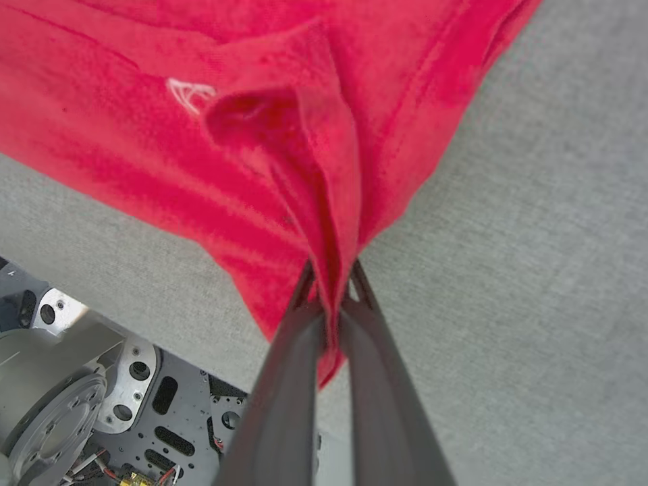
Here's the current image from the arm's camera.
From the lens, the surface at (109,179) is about 13.4 centimeters away.
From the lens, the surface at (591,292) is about 11.7 centimeters away.
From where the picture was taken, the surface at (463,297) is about 12.6 centimeters away.
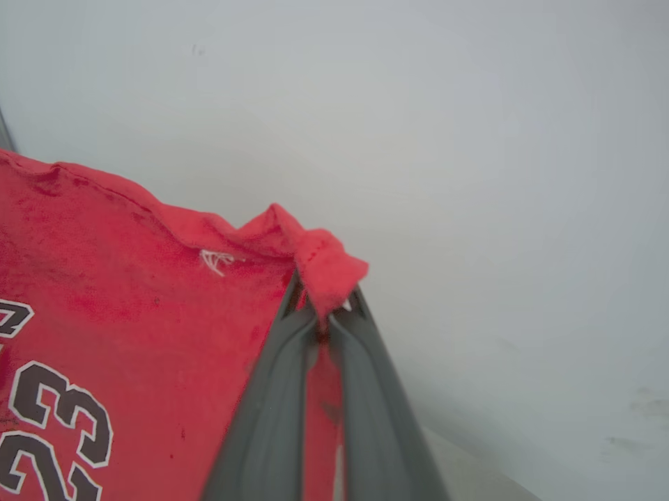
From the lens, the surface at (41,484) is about 20.7 centimeters away.
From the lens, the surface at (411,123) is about 37.6 centimeters away.
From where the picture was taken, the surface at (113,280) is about 19.9 centimeters away.
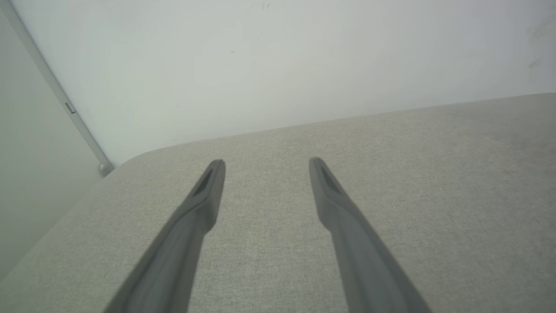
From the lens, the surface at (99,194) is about 37.6 centimeters away.
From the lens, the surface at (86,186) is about 69.2 centimeters away.
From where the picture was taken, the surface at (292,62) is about 59.0 centimeters away.
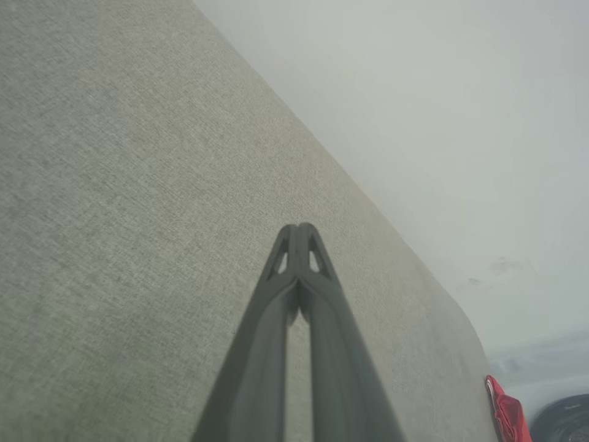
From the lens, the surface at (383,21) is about 50.0 centimeters away.
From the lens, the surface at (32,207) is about 14.5 centimeters away.
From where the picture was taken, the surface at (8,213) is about 13.8 centimeters away.
